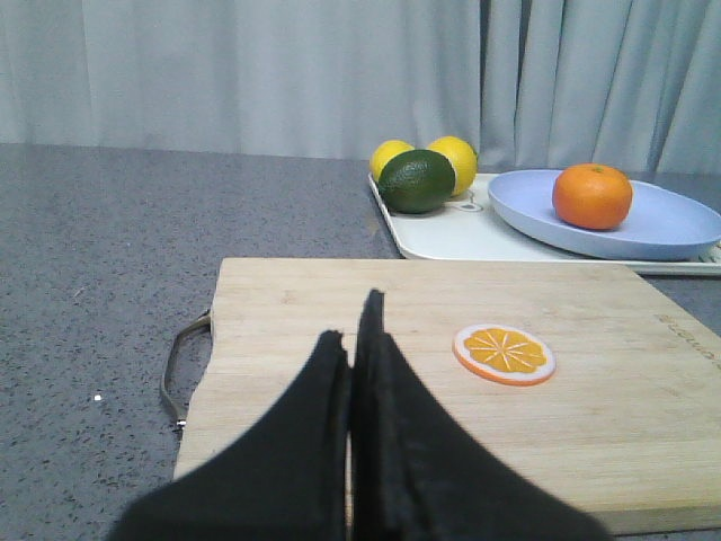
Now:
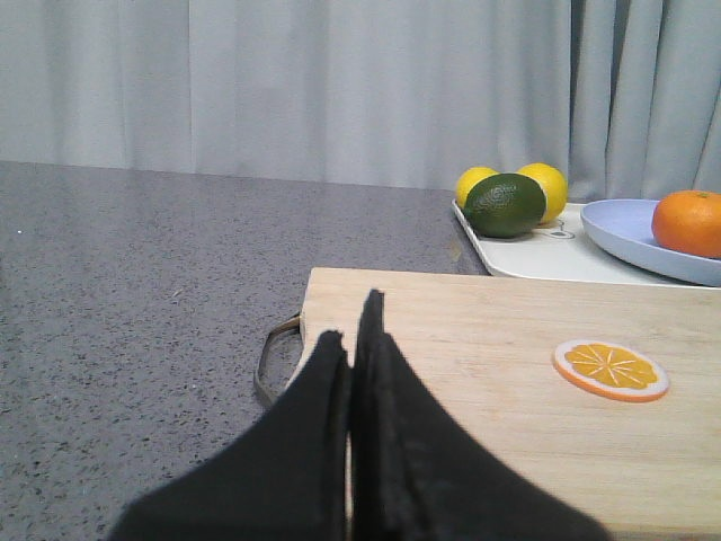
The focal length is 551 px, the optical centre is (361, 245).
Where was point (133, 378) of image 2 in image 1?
[31, 393]
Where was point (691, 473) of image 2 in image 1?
[568, 455]
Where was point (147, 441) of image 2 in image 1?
[47, 463]
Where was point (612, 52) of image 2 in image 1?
[520, 22]
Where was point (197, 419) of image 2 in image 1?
[101, 435]
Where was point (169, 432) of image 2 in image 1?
[71, 451]
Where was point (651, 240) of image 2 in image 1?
[552, 213]
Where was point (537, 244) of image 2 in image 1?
[448, 219]
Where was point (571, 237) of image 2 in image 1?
[480, 209]
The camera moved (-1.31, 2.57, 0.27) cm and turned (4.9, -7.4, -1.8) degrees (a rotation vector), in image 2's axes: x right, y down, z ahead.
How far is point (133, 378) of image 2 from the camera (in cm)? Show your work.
Match in image 1: (31, 393)
Lens distortion: small
Corrected for the turn = (31, 393) rotated by (-4.9, 7.4, 1.8) degrees = (110, 424)
Parallax in y = 424 - 378 = 46 px
Pixels from centre = 424 - 245 = 179 px
Depth = (focal length · move down - pixels from centre · move ahead) / parallax = (551 · 2.57 - 179 · 0.27) / 46 = (1416.07 - 48.33) / 46 = 1367.74 / 46 = 29.7 cm
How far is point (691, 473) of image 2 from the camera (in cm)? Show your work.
Match in image 1: (568, 455)
Lens distortion: small
Corrected for the turn = (568, 455) rotated by (-4.9, 7.4, 1.8) degrees = (656, 534)
Parallax in y = 534 - 473 = 61 px
Pixels from centre = 534 - 245 = 289 px
Depth = (focal length · move down - pixels from centre · move ahead) / parallax = (551 · 2.57 - 289 · 0.27) / 61 = (1416.07 - 78.03) / 61 = 1338.04 / 61 = 21.9 cm
